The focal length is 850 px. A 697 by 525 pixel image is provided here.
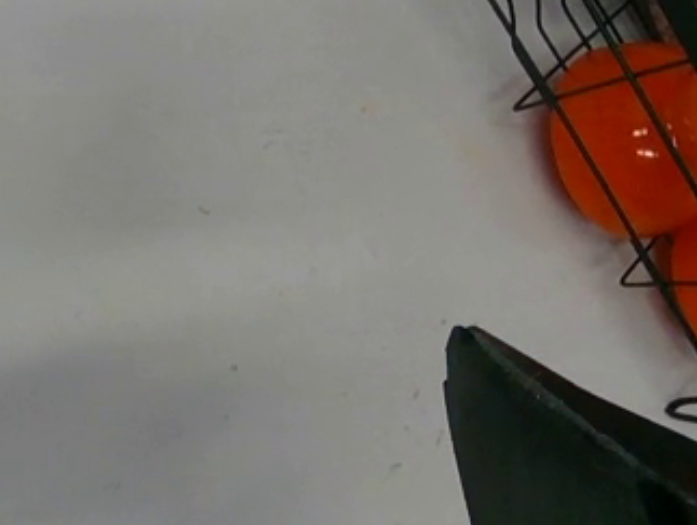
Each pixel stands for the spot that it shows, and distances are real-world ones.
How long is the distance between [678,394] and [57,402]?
0.38 meters

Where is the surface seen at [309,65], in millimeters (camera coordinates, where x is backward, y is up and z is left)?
(-432, 101, 21)

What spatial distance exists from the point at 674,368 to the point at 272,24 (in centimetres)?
32.6

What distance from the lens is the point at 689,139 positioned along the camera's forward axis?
45.5cm

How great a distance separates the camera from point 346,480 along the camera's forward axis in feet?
1.40

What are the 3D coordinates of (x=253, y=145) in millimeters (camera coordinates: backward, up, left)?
(-412, 57, 47)

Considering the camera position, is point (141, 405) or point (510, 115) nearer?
point (141, 405)

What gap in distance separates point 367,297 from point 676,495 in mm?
360

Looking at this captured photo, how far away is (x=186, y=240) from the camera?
15.40 inches

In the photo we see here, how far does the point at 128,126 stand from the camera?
38.0 cm

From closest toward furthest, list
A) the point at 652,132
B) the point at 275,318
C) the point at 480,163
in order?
the point at 275,318 < the point at 652,132 < the point at 480,163

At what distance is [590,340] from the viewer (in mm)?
516

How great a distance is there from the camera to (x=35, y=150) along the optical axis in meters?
0.36

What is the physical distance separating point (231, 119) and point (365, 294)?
0.11 meters

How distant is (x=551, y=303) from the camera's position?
1.649 feet

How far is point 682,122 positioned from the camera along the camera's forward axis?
45.2 cm

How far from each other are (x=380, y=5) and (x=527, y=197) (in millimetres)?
138

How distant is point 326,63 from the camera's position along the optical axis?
43.7cm

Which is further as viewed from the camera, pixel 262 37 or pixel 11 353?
pixel 262 37

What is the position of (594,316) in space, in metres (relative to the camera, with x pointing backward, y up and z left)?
(-0.519, -0.031, -0.142)

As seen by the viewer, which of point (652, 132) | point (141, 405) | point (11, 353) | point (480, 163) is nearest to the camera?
point (11, 353)

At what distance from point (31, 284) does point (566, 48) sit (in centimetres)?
34.3

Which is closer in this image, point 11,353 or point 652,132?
point 11,353
